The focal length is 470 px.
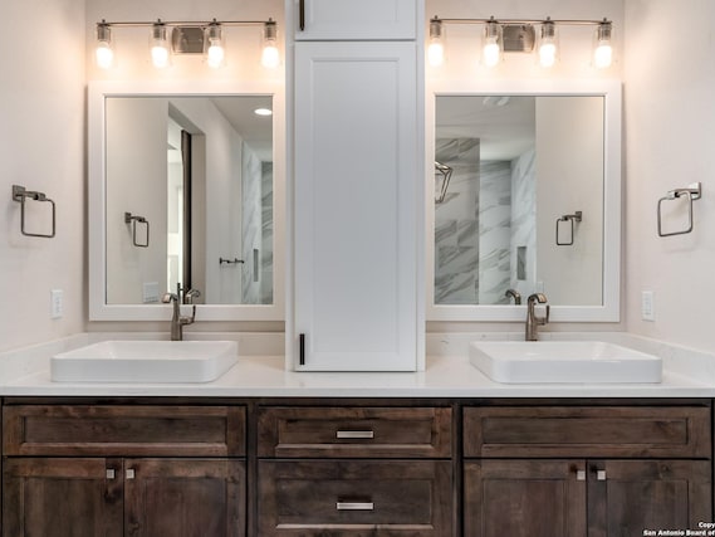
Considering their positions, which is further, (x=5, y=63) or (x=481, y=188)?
(x=481, y=188)

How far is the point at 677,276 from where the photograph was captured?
173cm

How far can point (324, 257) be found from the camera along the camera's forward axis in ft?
5.79

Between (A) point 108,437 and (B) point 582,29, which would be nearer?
(A) point 108,437

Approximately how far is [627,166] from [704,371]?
36.5 inches

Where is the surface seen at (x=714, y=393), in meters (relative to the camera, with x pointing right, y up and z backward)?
(1.11, -0.39, -1.50)

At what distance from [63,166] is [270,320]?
1.05 metres

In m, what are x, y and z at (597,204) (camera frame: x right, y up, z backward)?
(1.05, 0.28, -2.10)

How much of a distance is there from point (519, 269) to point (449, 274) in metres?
0.31

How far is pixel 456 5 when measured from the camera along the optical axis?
210 centimetres

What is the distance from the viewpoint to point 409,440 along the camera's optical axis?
4.99 feet

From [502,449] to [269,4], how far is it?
6.64 feet

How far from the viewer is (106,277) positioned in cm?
208

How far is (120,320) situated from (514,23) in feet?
7.09

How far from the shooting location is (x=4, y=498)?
1.50 m

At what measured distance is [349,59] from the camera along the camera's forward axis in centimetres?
178

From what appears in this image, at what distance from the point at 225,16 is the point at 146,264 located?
3.77 ft

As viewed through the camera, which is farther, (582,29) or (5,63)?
(582,29)

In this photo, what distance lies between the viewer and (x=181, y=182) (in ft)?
6.95

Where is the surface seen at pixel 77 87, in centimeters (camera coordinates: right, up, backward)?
(-120, 78, -202)

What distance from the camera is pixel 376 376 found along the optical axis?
1.69 meters
